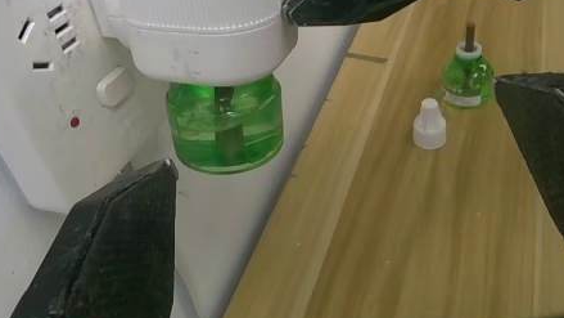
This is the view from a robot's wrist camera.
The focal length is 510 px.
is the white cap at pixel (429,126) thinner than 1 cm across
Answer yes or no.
no
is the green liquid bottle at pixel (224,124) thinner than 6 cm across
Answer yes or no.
yes
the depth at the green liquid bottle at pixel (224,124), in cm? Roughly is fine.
17 cm from the camera.
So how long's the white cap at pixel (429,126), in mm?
43 mm or so.
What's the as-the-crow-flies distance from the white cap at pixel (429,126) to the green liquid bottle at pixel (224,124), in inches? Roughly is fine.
My estimate is 11 in.
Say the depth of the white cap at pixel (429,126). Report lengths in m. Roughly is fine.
It's roughly 0.42 m from the lens.
